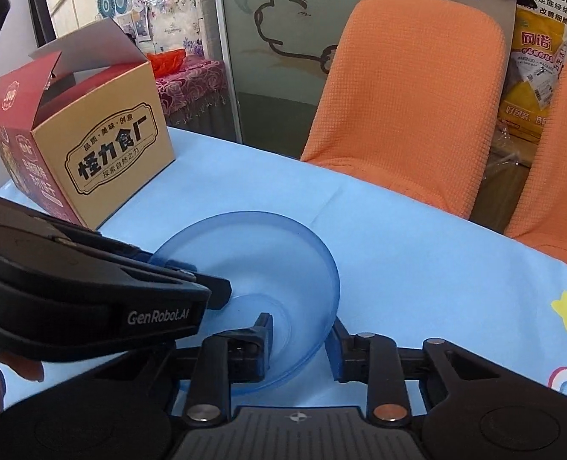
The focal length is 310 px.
Distance of the surface at (297, 332) from the lens in cm?
About 14.1 centimeters.

How far is the surface at (346, 371) from me, looking through this camera in cm?
About 9.1 centimeters.

What's the camera's distance to the surface at (194, 122) in cm?
About 147.5 centimeters.

Where along the depth axis is the surface at (523, 21), counting from the camera in cm?
About 55.4 centimeters.

